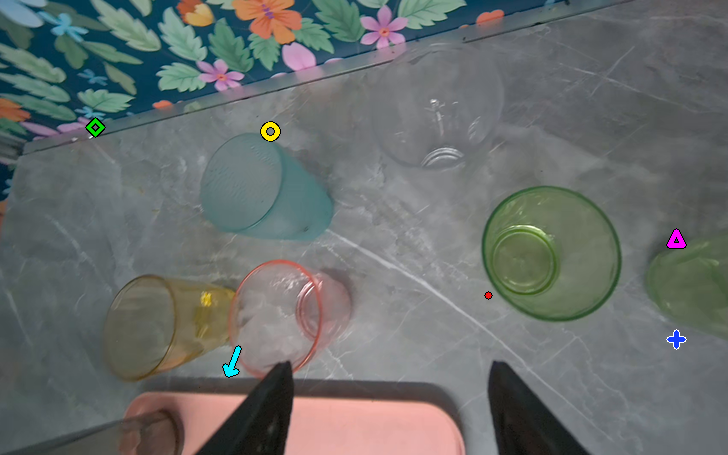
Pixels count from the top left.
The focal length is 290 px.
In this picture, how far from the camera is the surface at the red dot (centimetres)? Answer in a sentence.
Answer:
It's 27.1 centimetres away.
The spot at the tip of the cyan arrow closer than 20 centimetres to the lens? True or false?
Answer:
false
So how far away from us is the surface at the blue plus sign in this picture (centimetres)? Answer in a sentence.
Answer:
That's 21.9 centimetres.
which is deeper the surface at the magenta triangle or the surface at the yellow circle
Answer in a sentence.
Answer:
The farther one is the surface at the yellow circle.
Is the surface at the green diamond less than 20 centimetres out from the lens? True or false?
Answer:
false
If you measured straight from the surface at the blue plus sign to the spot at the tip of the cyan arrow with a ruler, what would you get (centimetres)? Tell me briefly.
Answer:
About 43.0 centimetres apart.
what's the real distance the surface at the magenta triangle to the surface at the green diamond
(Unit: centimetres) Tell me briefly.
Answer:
About 81.7 centimetres, straight-line.
